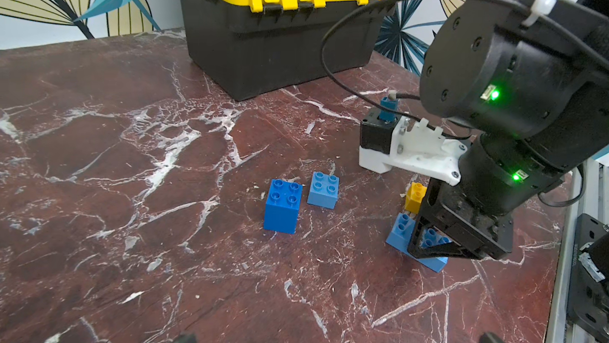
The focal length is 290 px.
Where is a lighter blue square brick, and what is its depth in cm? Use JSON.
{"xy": [324, 188], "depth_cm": 32.8}
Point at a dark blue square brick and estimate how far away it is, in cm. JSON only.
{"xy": [281, 210], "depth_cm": 27.9}
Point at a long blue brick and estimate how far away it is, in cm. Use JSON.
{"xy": [400, 231], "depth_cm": 31.5}
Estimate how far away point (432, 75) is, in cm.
17.9
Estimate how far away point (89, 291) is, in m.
0.222
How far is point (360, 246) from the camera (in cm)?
31.1
